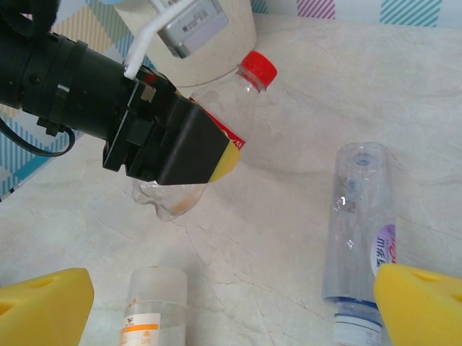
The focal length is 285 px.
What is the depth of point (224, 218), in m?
0.343
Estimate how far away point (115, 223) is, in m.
0.398
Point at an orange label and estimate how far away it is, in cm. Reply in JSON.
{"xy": [140, 329], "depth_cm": 23.6}
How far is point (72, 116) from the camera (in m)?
0.181
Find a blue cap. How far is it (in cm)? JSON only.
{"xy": [358, 330], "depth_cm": 19.7}
